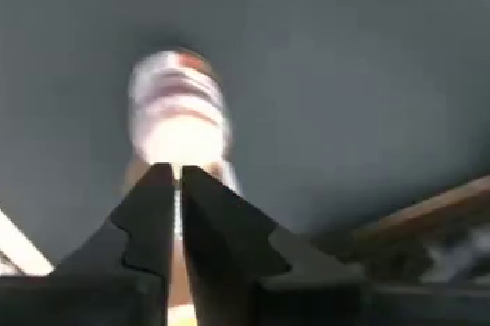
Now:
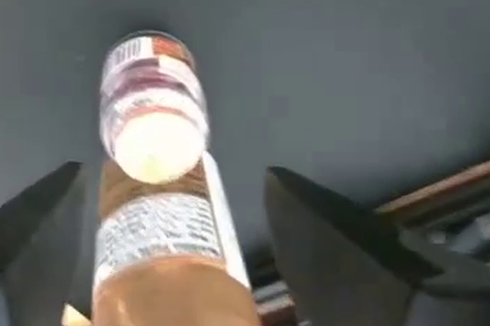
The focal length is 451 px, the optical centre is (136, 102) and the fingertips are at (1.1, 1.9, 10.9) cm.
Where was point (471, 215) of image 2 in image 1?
[466, 228]
